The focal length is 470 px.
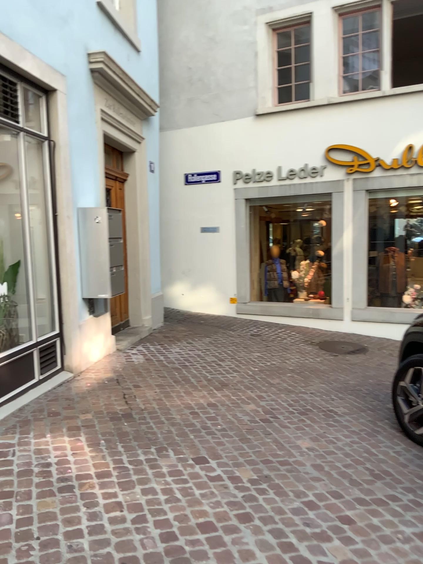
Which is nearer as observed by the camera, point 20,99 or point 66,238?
point 20,99

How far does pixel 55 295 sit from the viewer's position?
4414 mm

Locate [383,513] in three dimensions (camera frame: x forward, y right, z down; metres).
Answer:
(2.57, 0.94, 1.28)

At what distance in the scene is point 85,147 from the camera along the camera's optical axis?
495 cm

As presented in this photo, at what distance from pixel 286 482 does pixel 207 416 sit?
1040mm

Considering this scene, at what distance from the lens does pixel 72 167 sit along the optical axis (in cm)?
461

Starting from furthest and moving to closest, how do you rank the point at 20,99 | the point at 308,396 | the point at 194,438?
the point at 308,396 → the point at 20,99 → the point at 194,438

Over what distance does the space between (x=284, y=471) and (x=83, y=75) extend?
4.28m

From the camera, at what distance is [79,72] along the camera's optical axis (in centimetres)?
479

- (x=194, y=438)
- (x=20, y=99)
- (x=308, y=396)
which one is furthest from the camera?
(x=308, y=396)

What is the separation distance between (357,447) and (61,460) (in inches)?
80.7

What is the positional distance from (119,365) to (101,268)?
1031 millimetres

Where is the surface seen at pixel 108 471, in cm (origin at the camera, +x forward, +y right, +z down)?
(271, -61, 111)

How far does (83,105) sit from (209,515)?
4.16m

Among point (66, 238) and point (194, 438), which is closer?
point (194, 438)

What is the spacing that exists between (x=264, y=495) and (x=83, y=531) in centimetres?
100

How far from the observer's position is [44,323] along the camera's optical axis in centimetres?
450

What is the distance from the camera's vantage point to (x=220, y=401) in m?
4.09

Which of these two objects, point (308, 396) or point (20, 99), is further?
point (308, 396)

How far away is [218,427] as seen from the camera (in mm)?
3504

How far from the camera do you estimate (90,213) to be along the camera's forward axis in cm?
474

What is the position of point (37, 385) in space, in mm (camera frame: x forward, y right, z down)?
(4027, -1508, 907)

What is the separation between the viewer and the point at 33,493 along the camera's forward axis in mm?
2453
